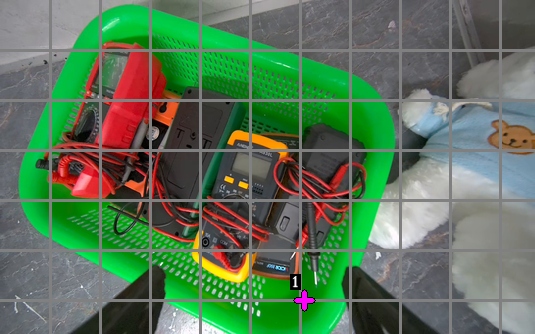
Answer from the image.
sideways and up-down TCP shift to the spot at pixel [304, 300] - Right by 49 mm, then down by 119 mm.
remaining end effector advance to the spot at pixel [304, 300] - 57 mm.
